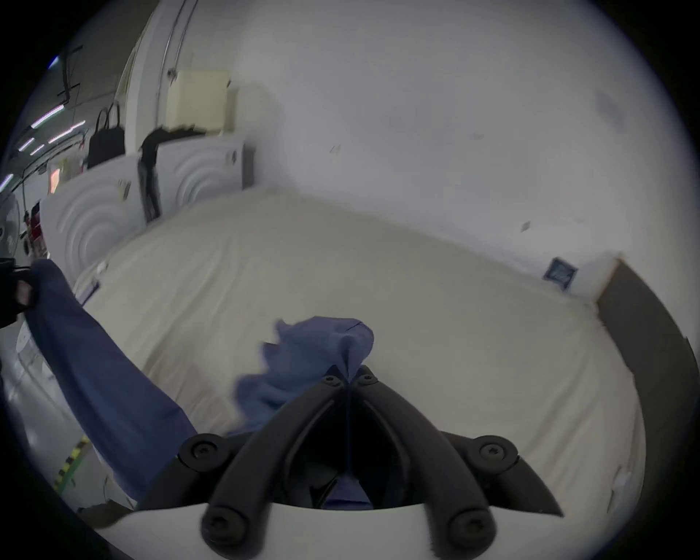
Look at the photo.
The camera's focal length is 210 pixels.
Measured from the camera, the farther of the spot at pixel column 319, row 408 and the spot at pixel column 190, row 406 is the spot at pixel column 190, row 406.
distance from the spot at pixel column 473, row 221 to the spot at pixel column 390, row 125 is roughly 0.567 metres
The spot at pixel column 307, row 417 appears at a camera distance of 0.065 metres.
